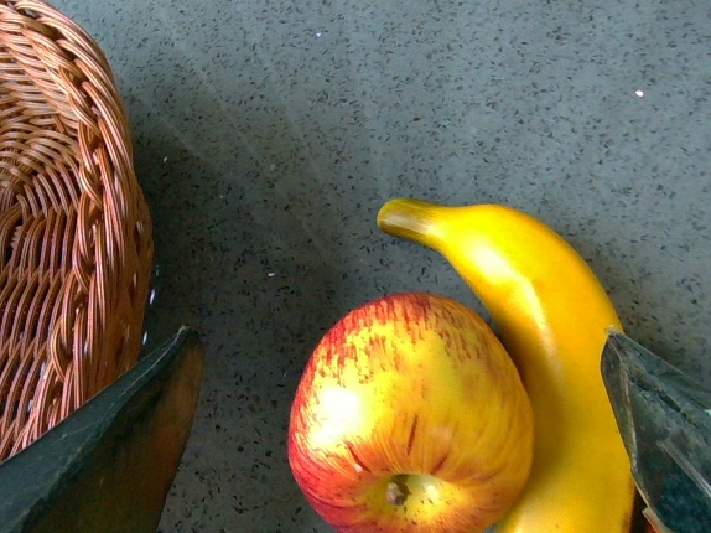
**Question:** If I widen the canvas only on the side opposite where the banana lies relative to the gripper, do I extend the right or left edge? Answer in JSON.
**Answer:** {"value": "left"}

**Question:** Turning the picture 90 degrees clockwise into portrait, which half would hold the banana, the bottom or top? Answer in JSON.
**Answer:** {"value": "bottom"}

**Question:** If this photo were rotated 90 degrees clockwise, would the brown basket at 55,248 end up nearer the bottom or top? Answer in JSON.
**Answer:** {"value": "top"}

